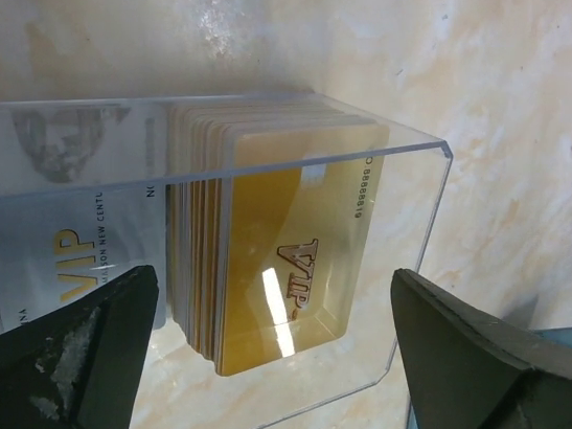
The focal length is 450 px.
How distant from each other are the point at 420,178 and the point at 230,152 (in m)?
0.138

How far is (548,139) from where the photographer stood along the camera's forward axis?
0.272 metres

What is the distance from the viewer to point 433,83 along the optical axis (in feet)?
0.665

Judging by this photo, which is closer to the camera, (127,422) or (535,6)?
(127,422)

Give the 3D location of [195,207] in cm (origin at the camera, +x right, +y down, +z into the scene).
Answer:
(-2.6, -0.2, 13.0)

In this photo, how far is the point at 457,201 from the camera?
0.253 metres

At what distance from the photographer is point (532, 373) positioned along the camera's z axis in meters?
0.070

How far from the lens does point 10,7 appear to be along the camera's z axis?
0.114m

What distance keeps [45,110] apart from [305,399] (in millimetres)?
212

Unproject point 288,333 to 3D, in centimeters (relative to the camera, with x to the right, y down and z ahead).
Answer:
(0.1, 4.2, 15.9)

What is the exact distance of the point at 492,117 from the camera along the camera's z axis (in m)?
0.235

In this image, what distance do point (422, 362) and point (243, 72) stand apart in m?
0.107

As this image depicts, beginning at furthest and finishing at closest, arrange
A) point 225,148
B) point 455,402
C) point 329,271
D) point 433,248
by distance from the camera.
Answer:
point 433,248 → point 329,271 → point 225,148 → point 455,402

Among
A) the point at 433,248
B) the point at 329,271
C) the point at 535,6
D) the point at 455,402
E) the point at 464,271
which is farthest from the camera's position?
the point at 464,271

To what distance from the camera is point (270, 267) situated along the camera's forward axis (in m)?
0.141

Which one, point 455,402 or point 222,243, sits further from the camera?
point 222,243

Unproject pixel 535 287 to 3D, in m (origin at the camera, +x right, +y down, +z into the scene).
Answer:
(0.196, 0.057, 0.359)

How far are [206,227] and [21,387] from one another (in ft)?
0.218

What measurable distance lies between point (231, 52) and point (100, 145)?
0.053m

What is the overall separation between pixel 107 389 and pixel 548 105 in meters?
0.262

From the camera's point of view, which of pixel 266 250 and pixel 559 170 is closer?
pixel 266 250

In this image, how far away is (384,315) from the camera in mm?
267

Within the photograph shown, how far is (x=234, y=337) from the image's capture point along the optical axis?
14.5 centimetres
